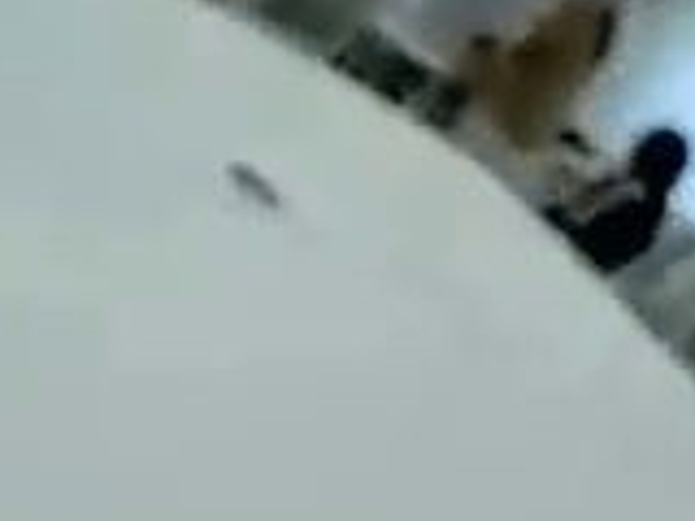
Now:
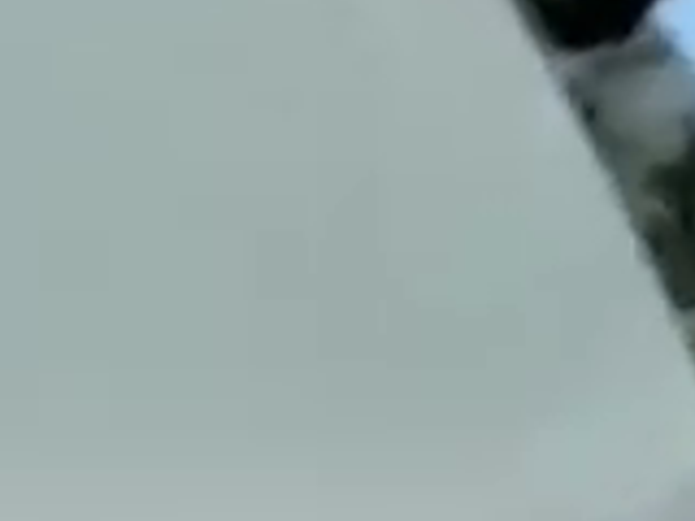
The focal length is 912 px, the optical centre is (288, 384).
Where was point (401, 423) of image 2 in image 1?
out of view
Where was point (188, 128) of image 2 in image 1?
[492, 422]
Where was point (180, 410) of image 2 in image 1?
out of view
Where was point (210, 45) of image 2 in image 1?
[468, 364]
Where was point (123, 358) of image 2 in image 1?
out of view
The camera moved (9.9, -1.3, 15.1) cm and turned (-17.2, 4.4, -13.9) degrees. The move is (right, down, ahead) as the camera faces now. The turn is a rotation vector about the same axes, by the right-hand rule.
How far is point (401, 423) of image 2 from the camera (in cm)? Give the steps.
In image 1: out of view, so can't triangulate
Depth ≈ 27.5 cm
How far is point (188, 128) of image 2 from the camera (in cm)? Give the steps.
In image 1: (492, 422)
Lens distortion: too large to triangulate
Depth ≈ 25.5 cm
